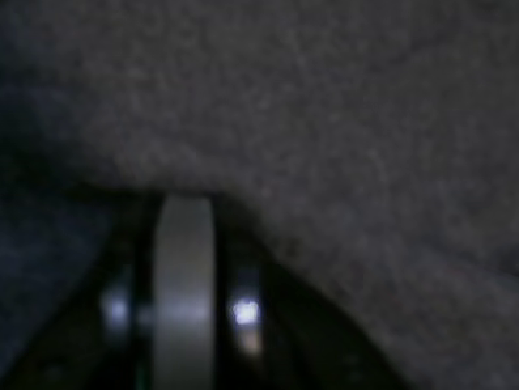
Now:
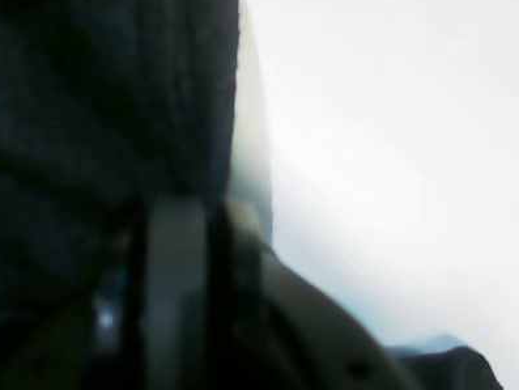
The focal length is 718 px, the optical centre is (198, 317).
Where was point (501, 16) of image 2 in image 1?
out of view
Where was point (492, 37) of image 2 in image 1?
out of view
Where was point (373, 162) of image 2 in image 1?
out of view
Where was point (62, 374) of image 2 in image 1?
on the gripper
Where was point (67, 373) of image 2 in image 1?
on the gripper
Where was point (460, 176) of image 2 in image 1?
out of view
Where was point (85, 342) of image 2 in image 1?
on the gripper
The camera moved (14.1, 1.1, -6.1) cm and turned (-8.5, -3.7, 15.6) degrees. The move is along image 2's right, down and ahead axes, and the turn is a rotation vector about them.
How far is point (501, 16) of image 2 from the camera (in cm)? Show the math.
Same point in image 1: out of view, so can't triangulate
Depth ~ 15.2 cm
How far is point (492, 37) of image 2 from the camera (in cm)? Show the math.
Same point in image 1: out of view, so can't triangulate
Depth ~ 15.3 cm
